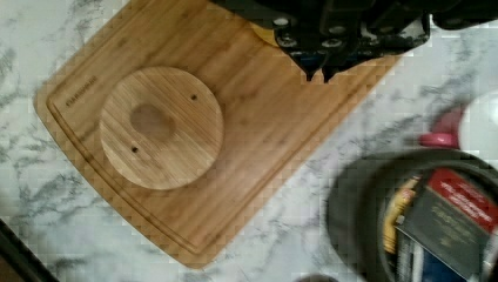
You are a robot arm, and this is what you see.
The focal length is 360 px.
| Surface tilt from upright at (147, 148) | 89° |
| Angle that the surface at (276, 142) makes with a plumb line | 89° |
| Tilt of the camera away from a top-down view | 6° |
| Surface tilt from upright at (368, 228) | 36° |
